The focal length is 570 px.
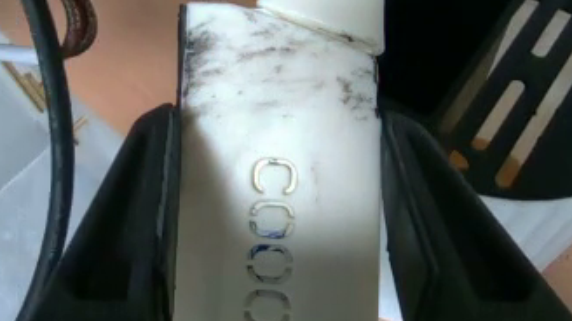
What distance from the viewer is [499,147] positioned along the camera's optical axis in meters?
0.246

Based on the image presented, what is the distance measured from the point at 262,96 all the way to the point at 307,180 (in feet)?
0.071

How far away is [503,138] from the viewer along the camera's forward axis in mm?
248

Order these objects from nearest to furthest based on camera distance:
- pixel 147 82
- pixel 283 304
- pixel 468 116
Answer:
1. pixel 283 304
2. pixel 468 116
3. pixel 147 82

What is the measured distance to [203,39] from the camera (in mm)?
130

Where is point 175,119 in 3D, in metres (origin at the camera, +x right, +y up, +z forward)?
(-0.024, 0.009, 0.124)

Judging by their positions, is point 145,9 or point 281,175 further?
point 145,9

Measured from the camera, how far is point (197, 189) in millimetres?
122

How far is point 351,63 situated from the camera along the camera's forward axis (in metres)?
0.134

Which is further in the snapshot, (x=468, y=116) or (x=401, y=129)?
(x=468, y=116)

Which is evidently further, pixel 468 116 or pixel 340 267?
pixel 468 116

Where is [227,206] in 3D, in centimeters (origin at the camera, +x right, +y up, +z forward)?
(-1.3, -1.0, 12.3)

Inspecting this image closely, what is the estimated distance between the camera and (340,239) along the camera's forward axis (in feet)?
0.400

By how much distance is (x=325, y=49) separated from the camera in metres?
0.133

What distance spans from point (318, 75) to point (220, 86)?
0.89 inches

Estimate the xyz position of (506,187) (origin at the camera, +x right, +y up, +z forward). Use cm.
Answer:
(8.8, -1.1, 23.7)

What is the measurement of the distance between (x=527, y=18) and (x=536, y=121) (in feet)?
0.179

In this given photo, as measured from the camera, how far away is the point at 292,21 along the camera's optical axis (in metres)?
0.133

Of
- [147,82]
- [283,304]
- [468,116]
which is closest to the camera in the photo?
[283,304]

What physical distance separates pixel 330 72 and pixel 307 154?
20mm

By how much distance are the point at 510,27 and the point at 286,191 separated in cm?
19.0

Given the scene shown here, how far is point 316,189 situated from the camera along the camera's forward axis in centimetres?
12.6
